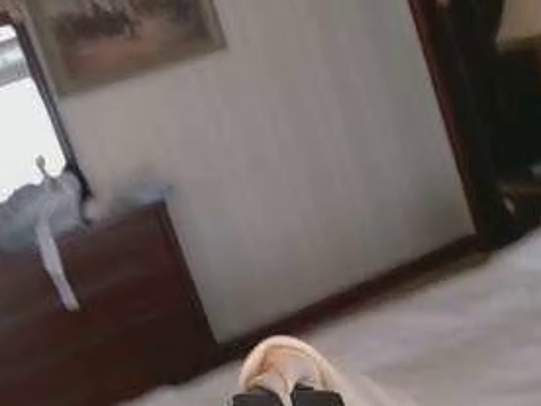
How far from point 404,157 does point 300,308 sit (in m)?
0.928

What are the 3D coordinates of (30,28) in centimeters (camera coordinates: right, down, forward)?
(-103.9, -75.4, 331.6)

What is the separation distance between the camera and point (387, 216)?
3929mm

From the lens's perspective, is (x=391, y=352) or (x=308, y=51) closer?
(x=391, y=352)

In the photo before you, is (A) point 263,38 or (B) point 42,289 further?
(A) point 263,38

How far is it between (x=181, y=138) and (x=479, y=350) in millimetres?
2393

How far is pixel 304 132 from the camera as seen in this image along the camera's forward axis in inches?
148.40

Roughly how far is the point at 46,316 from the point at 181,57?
134.6cm

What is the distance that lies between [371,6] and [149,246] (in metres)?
1.701

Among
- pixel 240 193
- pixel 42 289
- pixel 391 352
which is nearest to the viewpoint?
pixel 391 352

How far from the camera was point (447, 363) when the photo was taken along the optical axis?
53.85 inches

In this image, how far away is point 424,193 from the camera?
13.082 ft

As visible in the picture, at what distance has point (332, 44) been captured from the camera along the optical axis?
380.2 centimetres

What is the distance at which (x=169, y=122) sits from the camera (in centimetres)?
355.4

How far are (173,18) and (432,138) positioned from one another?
4.727ft

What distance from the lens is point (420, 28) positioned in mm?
3880

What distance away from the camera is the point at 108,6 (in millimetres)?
3434

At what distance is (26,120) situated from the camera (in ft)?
10.853

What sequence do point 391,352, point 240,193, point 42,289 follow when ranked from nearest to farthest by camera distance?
1. point 391,352
2. point 42,289
3. point 240,193

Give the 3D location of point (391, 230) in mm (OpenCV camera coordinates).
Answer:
(607, 141, 3936)

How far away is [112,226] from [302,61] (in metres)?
1.323

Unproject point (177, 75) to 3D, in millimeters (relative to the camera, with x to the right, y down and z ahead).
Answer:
(-430, -584, 3556)

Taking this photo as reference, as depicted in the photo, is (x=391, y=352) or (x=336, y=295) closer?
(x=391, y=352)
